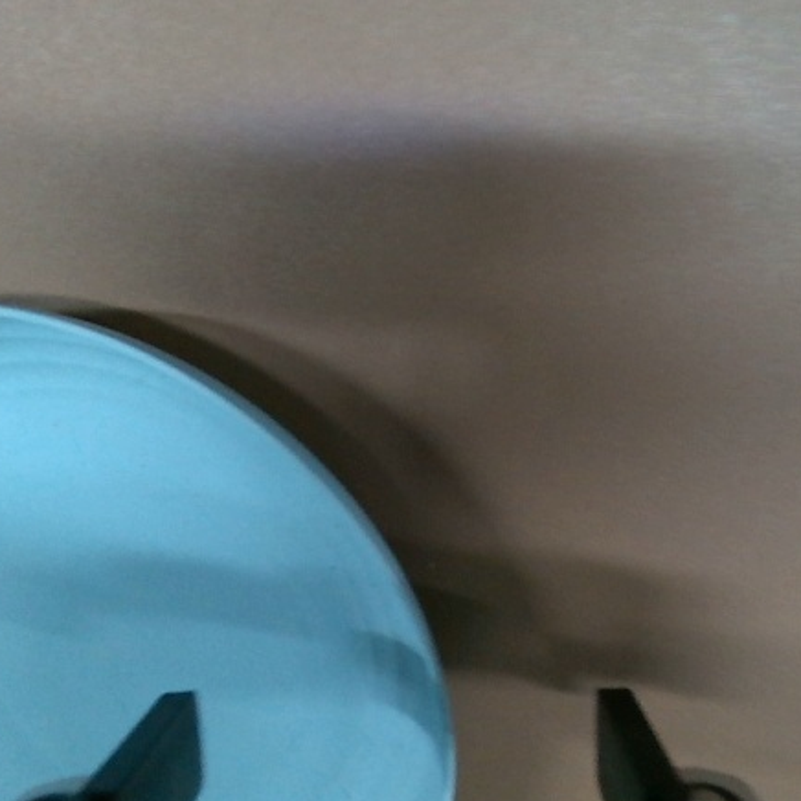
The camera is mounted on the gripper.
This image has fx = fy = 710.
end effector to the light blue plate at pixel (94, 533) axial - 1.0 inches
Gripper-view vertical move to the light blue plate - up
the light blue plate lateral displacement from the fingertips - 3.2 inches to the left
